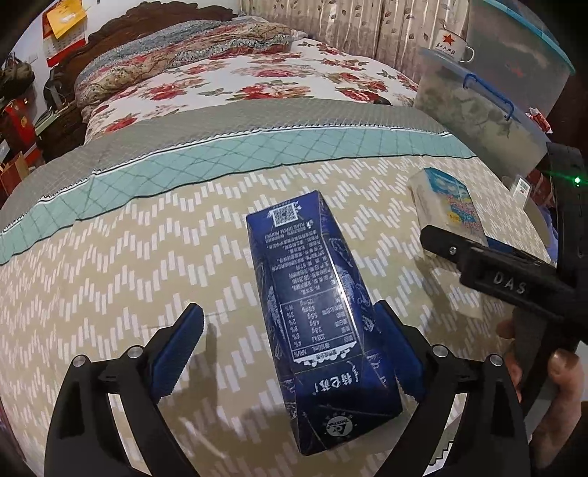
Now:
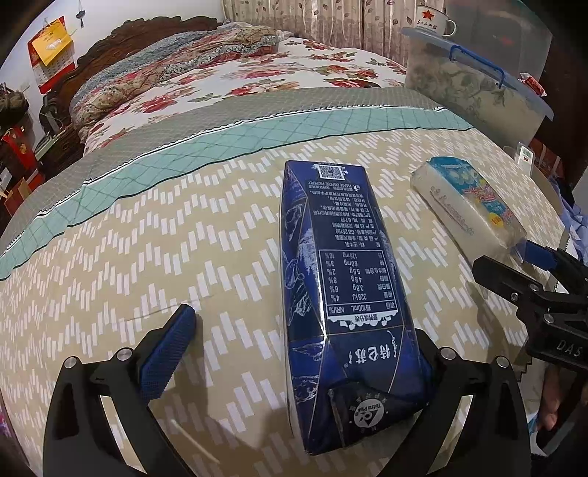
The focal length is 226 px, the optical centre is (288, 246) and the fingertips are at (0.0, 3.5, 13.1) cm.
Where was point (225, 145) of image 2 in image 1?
[244, 155]
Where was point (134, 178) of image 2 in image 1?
[149, 177]
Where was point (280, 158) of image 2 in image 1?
[298, 177]
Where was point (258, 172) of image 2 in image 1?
[278, 190]
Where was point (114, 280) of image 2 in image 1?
[134, 285]
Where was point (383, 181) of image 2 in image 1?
[392, 210]
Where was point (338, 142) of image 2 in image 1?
[352, 165]
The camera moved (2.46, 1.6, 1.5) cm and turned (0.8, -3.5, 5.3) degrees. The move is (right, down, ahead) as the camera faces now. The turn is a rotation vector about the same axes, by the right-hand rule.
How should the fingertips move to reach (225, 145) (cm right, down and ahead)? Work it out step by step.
In image 1: (244, 155)
Lens distortion: too large to triangulate
Depth: about 21.7 cm
Right of the camera: about -6.7 cm
Down from the camera: about -10.8 cm
From the fingertips = (right, down, depth) - fingertips = (-6.7, -10.8, 21.7) - (0.0, 3.5, 13.1) = (-6.7, -14.3, 8.6) cm
If I closed now, would that point be between the fingertips? no
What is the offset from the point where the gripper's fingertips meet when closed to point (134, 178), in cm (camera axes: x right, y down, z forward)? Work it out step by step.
In image 1: (149, 177)
Lens distortion: too large to triangulate
Depth: about 19.2 cm
Right of the camera: about -16.4 cm
Down from the camera: about -7.2 cm
From the fingertips = (right, down, depth) - fingertips = (-16.4, -7.2, 19.2) - (0.0, 3.5, 13.1) = (-16.4, -10.7, 6.1) cm
If I closed now, would that point be between the fingertips? no
